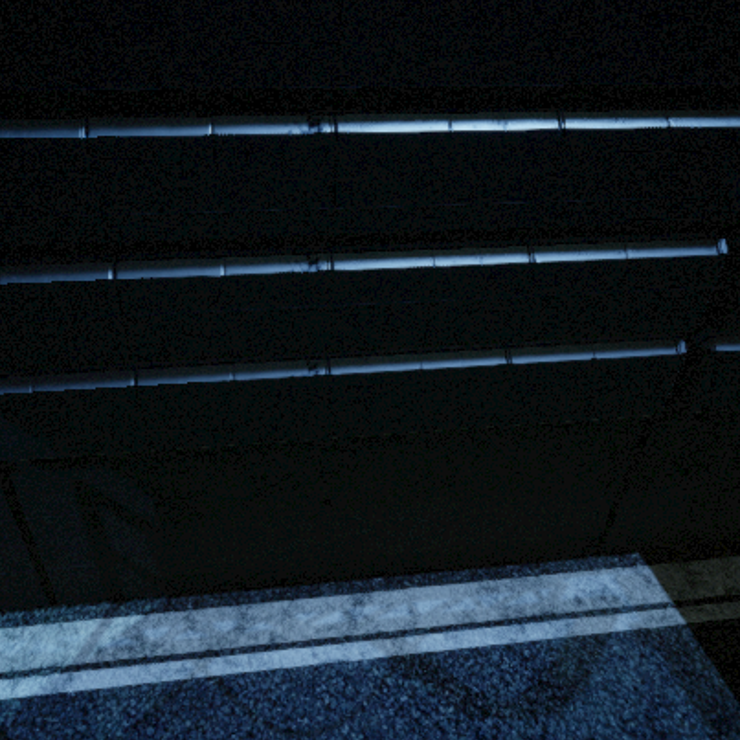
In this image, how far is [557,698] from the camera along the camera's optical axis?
5898 mm

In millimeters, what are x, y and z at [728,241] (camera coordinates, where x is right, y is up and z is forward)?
(2846, 1053, 4935)

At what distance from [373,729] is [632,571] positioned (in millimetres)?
3466

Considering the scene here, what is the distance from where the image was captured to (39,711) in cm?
532

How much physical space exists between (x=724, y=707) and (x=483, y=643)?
7.15ft

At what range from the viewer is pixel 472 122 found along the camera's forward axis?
374 centimetres

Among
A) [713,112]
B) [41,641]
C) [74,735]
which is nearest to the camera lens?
[713,112]

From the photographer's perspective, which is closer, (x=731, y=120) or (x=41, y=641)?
(x=731, y=120)

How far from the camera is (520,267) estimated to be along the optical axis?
14.5ft

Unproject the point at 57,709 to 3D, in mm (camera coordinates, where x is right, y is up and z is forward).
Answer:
(-2875, -3091, 5353)

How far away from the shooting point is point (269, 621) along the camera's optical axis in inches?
245

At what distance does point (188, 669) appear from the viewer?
5755 mm

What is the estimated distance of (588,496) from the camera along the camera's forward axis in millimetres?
6531

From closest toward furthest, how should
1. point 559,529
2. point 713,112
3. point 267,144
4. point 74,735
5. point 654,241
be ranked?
point 267,144
point 713,112
point 654,241
point 74,735
point 559,529

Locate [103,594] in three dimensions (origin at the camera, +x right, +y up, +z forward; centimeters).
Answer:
(-281, -233, 609)

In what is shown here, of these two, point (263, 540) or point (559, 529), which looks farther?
point (559, 529)

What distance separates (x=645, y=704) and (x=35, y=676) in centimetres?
575

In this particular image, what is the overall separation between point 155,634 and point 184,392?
3.01m

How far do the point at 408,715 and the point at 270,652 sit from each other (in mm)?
1413

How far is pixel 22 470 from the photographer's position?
4.94 metres

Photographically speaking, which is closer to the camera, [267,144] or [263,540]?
[267,144]

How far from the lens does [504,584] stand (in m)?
6.82

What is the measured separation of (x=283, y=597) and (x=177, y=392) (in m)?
3.05
